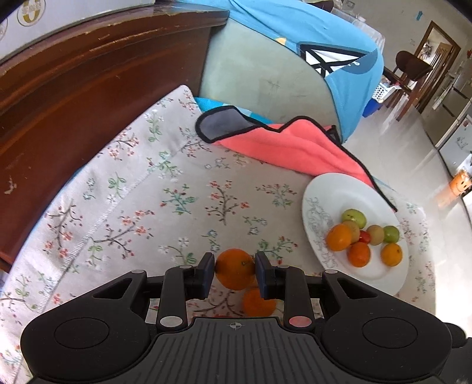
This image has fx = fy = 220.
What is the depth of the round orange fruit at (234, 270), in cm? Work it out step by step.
Actual span ≈ 2.9 cm
Edge pixels: (234, 248), (234, 290)
Span in the image = 290 - 248 = 42 px
Depth = focal length * actual span / span in the image = 220 * 2.9 / 42 = 15.2 cm
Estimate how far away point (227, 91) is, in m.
0.40
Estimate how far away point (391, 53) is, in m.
2.18
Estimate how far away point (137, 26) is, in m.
0.15
